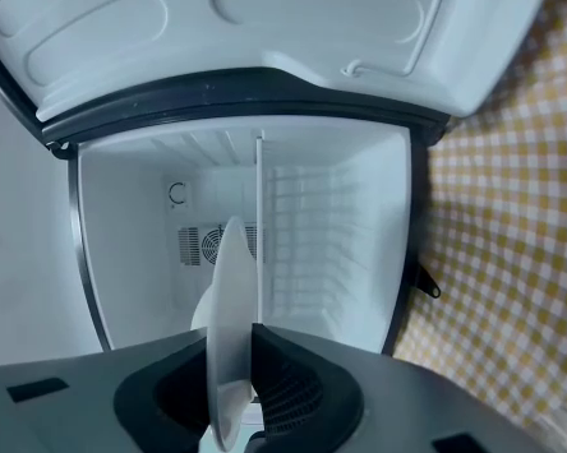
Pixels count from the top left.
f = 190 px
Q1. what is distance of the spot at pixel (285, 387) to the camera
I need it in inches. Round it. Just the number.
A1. 3

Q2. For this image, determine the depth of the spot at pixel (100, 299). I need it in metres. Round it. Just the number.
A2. 0.19

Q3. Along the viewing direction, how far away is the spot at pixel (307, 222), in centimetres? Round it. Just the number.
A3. 41

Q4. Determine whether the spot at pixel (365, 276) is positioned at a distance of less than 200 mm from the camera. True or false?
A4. False.

